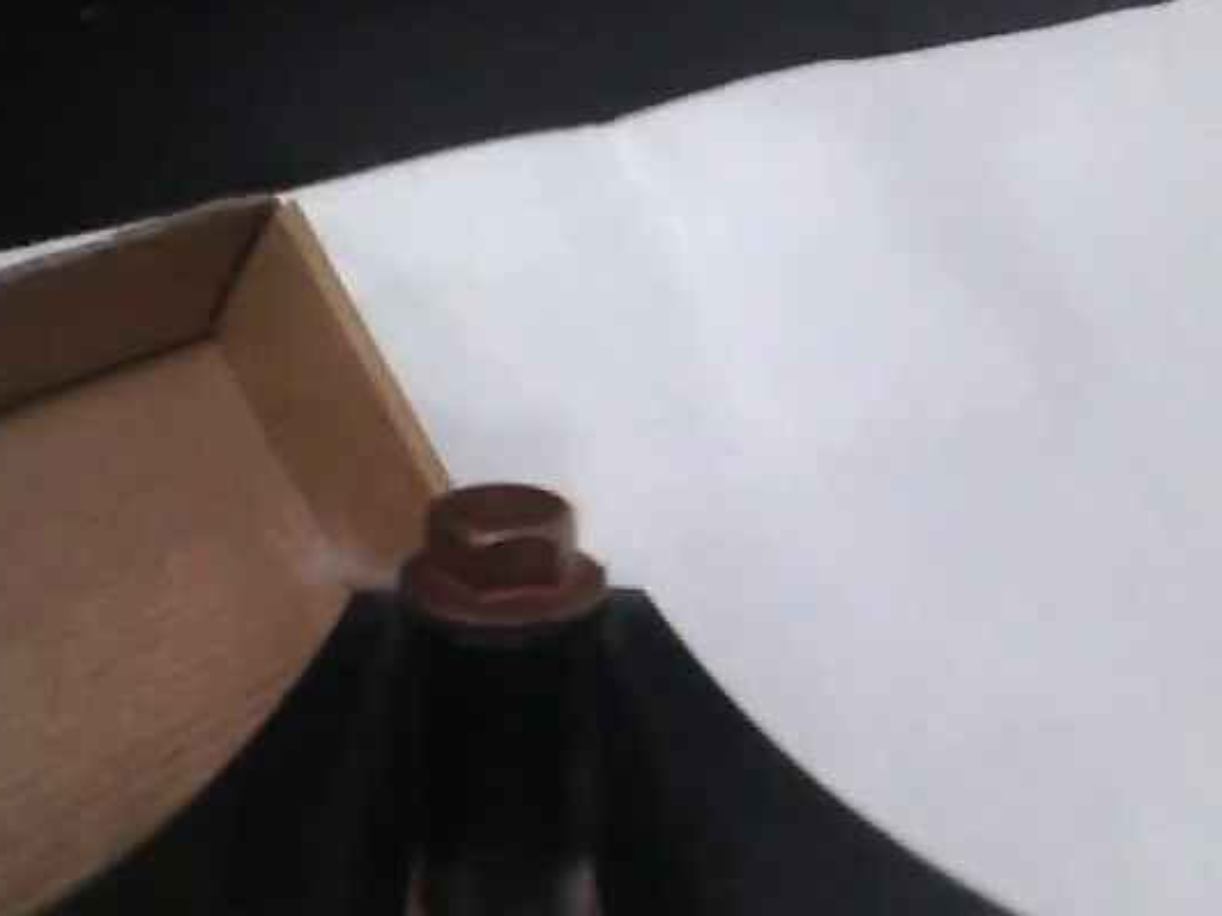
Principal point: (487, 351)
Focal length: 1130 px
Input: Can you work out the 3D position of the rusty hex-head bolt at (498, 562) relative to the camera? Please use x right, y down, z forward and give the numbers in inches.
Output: [0.0, 0.7, 4.0]
